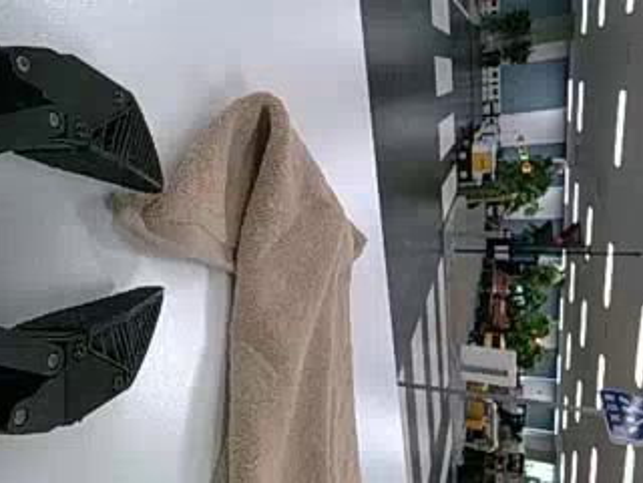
**Which is the closer of the two, the point at (513,272) or the point at (429,403)?**
point at (429,403)

**Depth reading at the point at (613,312)? [centimeters] Leave out the unit.**
773

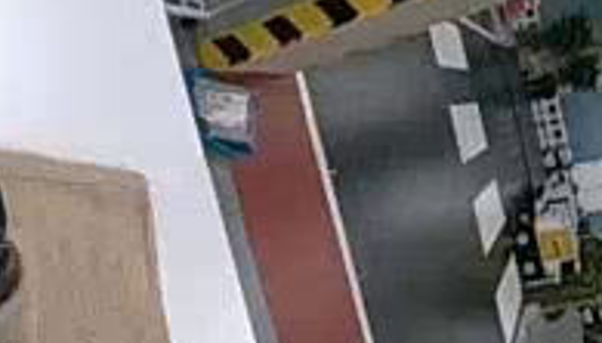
**Which is the closer of the two, the point at (69,165) or the point at (199,128)?**
point at (69,165)

**Depth reading at the point at (282,310)? [centimeters] Leave out the unit.**
242

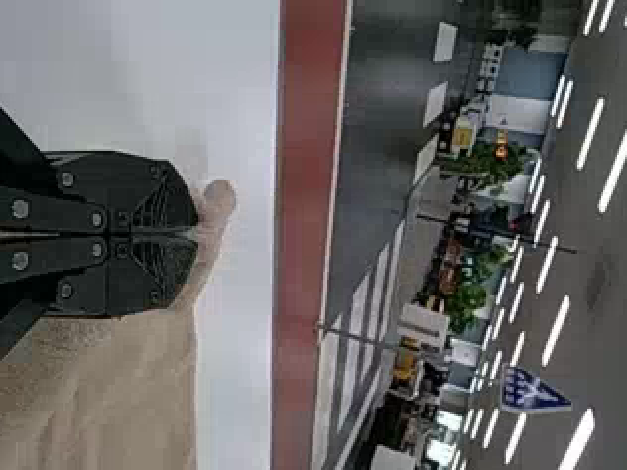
**Which is the closer of the two, the point at (451,419) or the point at (131,102)?**
point at (131,102)

**Depth reading at the point at (221,193)? [centimeters] Leave out the unit.**
47

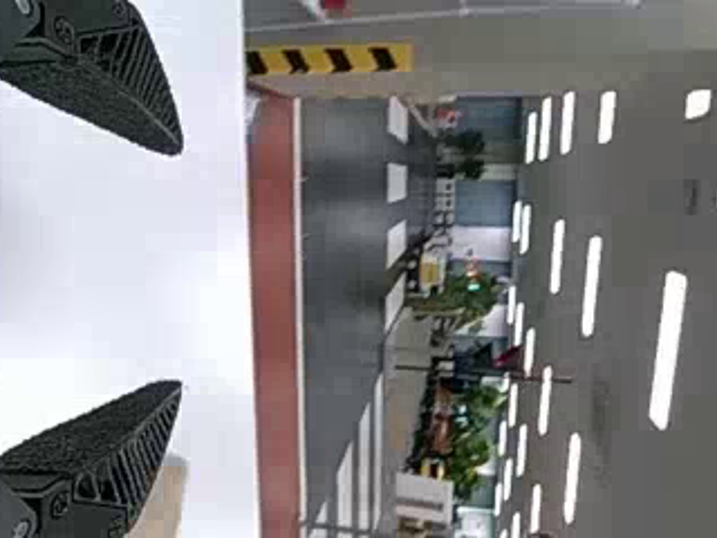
**Which is the closer of the two, the point at (350,368) or the point at (702,234)?**
point at (702,234)

**Depth reading at the point at (377,453)? [centimeters] Leave out the unit.**
645

